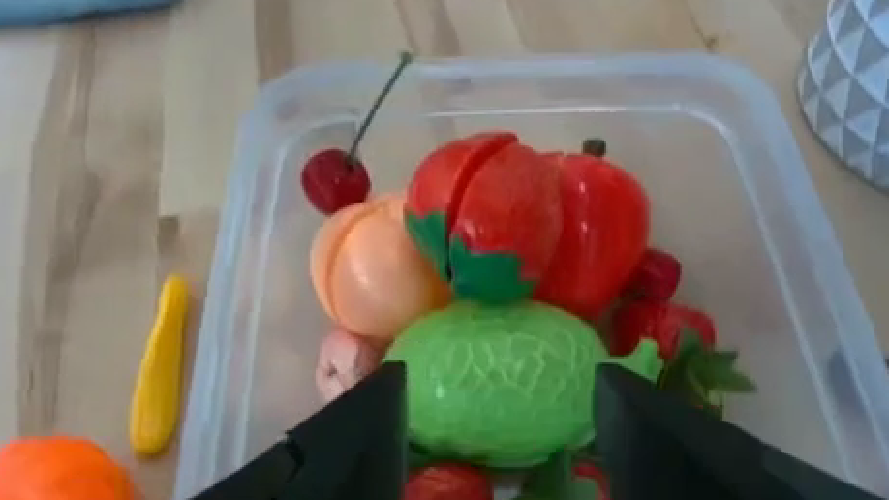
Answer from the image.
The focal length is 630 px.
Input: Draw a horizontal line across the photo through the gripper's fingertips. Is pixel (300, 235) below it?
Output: no
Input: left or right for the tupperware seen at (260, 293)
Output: left
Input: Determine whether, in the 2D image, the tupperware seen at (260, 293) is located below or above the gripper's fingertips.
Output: above
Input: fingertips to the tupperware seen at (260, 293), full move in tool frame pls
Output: left: 0.082 m, down: 0.033 m and forward: 0.130 m
